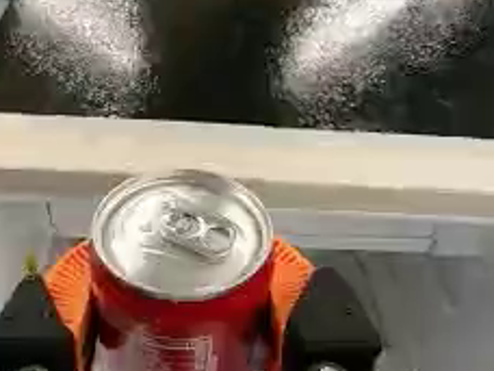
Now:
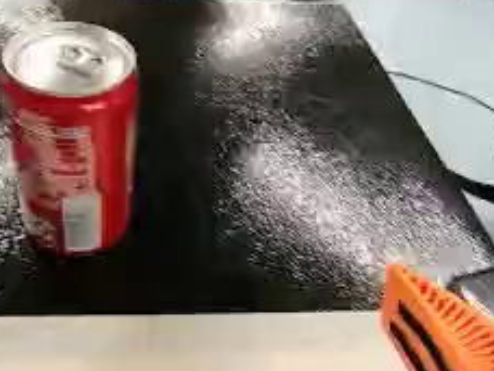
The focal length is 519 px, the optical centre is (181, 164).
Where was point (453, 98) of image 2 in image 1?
out of view
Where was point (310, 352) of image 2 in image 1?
[478, 161]
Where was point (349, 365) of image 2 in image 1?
out of view
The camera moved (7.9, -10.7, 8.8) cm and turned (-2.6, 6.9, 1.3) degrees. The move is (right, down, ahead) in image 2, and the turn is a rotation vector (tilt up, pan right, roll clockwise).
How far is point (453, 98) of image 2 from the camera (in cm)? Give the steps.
Same point in image 1: out of view, so can't triangulate
Depth by eye ≈ 196.8 cm
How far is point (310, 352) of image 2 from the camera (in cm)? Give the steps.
Same point in image 1: (478, 161)
Lens distortion: small
Corrected for the turn = (478, 161) rotated by (2.6, -6.9, -1.3) degrees = (400, 133)
Parallax in y = 133 − 352 = -219 px
Pixels from centre = 133 − 164 = -31 px
Depth = (focal length × move down − pixels from centre × move ahead) ÷ parallax = (519 × (-10.7) − (-31) × 8.8) ÷ (-219) = (-5553.3 − (-272.8)) ÷ (-219) = -5280.5 ÷ (-219) = 24.1 cm
